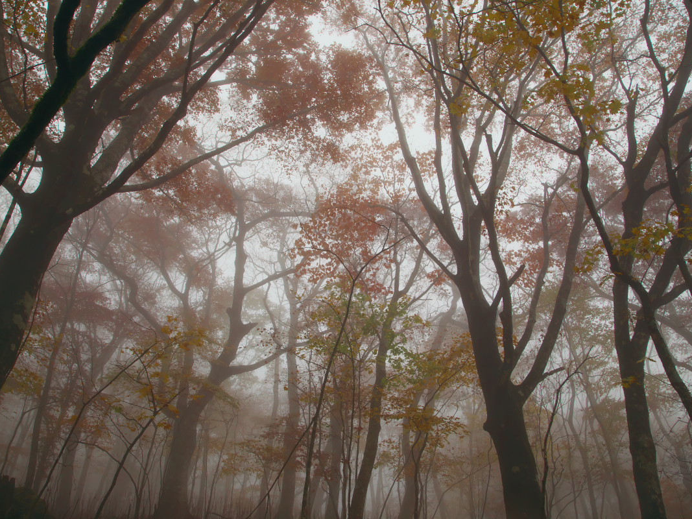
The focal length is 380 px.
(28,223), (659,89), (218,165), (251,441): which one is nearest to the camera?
(28,223)

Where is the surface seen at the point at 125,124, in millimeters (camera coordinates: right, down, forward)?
(-3071, -1866, 5127)

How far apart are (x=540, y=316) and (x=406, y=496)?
8710 millimetres

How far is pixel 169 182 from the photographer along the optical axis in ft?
23.1

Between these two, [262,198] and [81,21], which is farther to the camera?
[262,198]

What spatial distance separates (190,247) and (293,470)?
9795 millimetres

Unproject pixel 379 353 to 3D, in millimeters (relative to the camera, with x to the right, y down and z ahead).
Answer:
(581, 1669, 6688)

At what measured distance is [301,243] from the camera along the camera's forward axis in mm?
7957

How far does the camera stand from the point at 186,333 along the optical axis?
521cm

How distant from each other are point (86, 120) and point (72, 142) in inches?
13.4

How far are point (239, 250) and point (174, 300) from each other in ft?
32.0

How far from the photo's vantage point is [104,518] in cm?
903

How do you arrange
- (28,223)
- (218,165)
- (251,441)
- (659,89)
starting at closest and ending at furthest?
(28,223), (659,89), (251,441), (218,165)

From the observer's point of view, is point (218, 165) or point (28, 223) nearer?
point (28, 223)

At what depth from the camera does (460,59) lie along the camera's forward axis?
3486 mm

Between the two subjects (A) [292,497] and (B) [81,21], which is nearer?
(B) [81,21]

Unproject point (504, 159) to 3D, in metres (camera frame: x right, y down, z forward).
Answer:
(2.76, -1.74, 6.74)

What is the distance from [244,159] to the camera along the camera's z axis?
42.9 ft

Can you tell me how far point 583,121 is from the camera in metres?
3.61

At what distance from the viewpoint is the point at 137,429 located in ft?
14.8

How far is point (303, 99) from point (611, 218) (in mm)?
11425

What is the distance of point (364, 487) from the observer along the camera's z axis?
5.84 meters

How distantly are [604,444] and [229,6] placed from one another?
1828 centimetres
